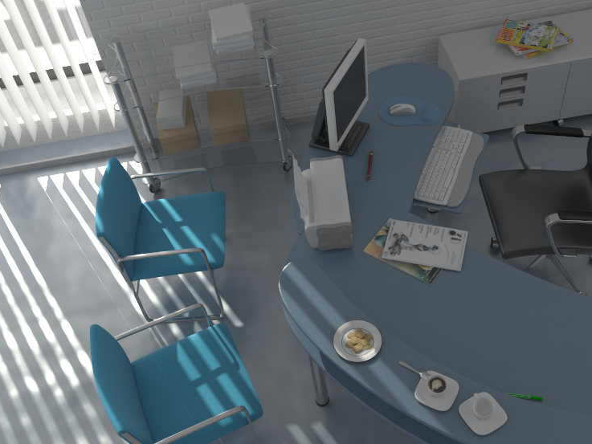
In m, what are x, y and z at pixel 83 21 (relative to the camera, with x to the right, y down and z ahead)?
(-1.34, -1.26, 4.43)

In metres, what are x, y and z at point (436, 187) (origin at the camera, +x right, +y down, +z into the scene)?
(0.60, -0.15, 3.04)

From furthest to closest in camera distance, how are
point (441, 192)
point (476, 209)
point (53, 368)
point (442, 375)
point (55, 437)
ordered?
point (476, 209)
point (53, 368)
point (55, 437)
point (441, 192)
point (442, 375)

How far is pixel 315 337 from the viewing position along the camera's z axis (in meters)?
2.40

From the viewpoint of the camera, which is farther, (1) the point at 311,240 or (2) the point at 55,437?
(2) the point at 55,437

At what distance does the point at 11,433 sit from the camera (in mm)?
3283

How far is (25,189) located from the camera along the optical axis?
4356 mm

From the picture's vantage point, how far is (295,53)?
4.13 metres

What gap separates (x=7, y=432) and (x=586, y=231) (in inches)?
110

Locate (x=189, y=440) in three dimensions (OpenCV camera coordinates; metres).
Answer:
(-0.41, 0.84, 2.74)

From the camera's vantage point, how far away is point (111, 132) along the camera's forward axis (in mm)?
4621

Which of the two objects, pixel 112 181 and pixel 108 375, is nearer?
pixel 108 375

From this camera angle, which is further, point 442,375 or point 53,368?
point 53,368

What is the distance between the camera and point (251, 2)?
3.84m

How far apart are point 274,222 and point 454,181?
1.21m

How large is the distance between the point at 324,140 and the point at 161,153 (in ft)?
3.88

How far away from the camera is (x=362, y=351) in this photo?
2.34 meters

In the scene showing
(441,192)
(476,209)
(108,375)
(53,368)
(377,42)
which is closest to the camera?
(108,375)

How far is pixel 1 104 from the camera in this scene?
4.20 m

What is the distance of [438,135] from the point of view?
10.7 ft

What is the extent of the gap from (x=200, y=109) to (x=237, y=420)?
206 cm

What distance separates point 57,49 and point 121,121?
0.62 metres

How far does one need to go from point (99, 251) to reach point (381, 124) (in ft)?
5.75
